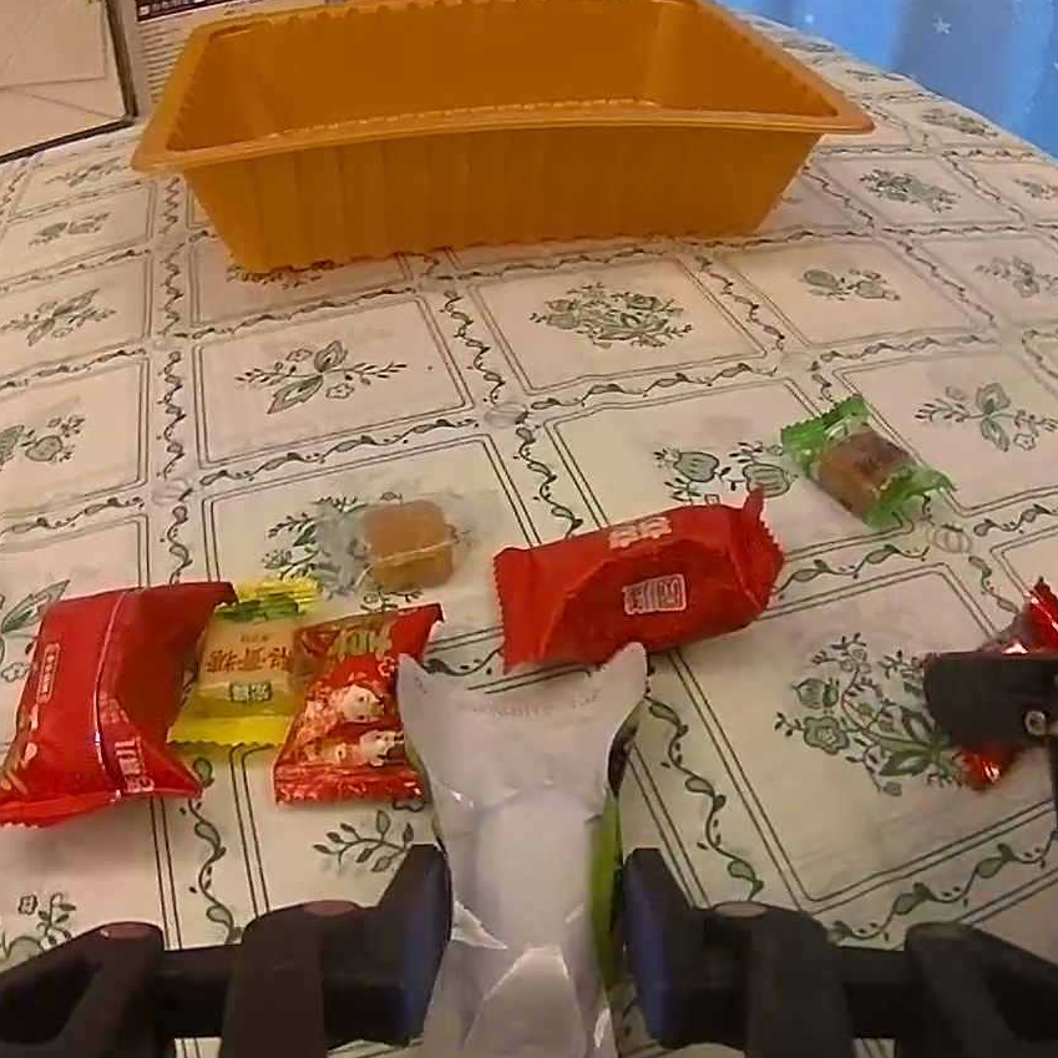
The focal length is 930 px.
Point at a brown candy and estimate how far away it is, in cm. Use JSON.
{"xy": [408, 537], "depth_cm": 22.7}
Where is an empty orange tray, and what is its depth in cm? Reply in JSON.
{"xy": [489, 122], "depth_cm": 27.8}
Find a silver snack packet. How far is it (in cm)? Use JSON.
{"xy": [519, 838], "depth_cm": 15.4}
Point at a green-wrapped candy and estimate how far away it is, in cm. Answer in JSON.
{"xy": [862, 466], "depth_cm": 24.0}
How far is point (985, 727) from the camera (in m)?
0.178
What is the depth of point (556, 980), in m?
0.136
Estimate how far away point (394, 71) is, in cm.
42.0
